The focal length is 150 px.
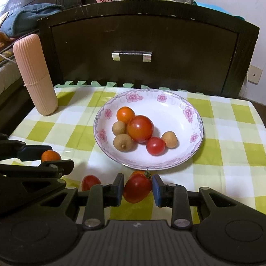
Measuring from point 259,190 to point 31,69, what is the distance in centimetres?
46.7

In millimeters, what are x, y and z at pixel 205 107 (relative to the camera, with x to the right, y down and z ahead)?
(162, -59, 312)

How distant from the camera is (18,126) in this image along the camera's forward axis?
0.989 ft

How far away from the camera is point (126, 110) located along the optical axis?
0.870 feet

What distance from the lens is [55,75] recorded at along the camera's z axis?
0.410m

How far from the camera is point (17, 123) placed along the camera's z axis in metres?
0.311

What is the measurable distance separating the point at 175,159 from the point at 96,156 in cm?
12.9

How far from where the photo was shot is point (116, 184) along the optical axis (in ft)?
0.368

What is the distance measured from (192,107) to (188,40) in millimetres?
150

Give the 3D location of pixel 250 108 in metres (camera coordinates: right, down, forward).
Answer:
(0.293, -0.067, 0.297)

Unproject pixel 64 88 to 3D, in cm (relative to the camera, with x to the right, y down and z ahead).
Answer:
(-19.7, -13.1, 39.5)

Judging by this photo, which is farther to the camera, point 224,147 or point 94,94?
point 94,94

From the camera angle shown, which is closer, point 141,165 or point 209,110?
point 141,165

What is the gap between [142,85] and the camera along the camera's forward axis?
37.7 centimetres

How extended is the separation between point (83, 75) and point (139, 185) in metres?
0.370

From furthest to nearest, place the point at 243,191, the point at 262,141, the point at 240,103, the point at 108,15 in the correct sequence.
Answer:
the point at 240,103, the point at 108,15, the point at 262,141, the point at 243,191

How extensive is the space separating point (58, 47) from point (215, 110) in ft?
1.433

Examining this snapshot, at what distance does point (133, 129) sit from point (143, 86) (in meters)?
0.183

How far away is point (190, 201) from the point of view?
8.5 centimetres

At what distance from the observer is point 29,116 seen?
1.070 ft

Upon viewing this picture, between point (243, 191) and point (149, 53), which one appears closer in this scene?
point (243, 191)

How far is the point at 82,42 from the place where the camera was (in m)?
0.322

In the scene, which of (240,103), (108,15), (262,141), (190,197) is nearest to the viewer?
(190,197)
